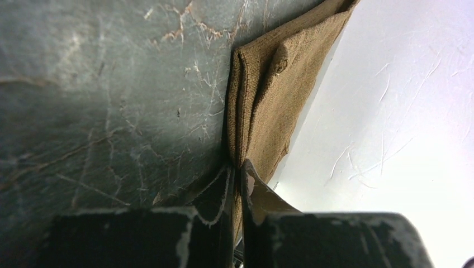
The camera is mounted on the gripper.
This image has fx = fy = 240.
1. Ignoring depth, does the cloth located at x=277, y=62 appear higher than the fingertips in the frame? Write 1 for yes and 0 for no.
1.
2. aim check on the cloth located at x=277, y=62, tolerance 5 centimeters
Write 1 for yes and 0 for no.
0
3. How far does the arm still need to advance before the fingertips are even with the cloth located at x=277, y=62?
Roughly 0.6 inches ahead of the tips.
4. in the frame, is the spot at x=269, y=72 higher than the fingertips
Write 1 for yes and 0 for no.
1.
